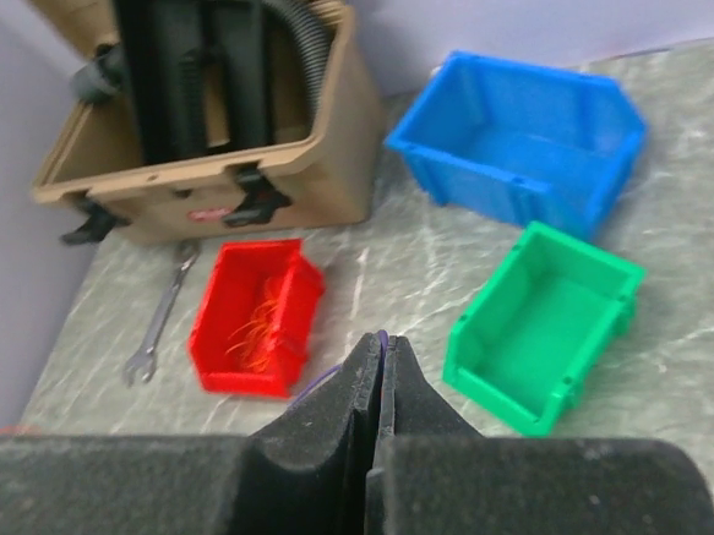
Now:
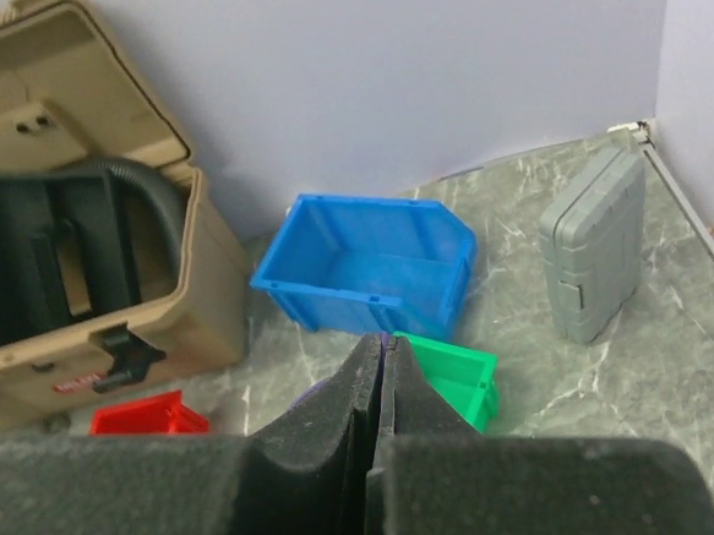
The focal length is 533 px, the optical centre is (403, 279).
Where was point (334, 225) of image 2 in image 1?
[484, 93]
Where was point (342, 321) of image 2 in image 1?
[474, 199]
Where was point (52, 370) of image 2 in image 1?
[188, 197]
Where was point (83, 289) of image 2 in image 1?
[223, 121]
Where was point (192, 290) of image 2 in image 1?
[326, 140]
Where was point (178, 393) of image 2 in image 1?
[298, 242]
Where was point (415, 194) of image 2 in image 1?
[583, 70]
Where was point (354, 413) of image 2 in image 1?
on the gripper
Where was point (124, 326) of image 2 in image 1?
[256, 165]
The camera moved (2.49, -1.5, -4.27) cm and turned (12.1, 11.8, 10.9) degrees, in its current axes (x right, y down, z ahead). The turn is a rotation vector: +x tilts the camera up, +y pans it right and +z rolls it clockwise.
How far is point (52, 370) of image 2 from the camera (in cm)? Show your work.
In image 1: (188, 197)
Lens distortion: small
Without the rotation = (188, 197) rotated by (-12.1, -11.8, -10.9) degrees = (45, 365)
Parallax in x = 45 - 52 = -7 px, too small to triangulate
Estimated depth ≈ 65.3 cm
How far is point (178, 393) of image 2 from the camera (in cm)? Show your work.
In image 1: (298, 242)
Lens distortion: small
Without the rotation = (298, 242) rotated by (-12.1, -11.8, -10.9) degrees = (181, 390)
Parallax in x = 181 - 178 = 3 px, too small to triangulate
Estimated depth ≈ 62.6 cm
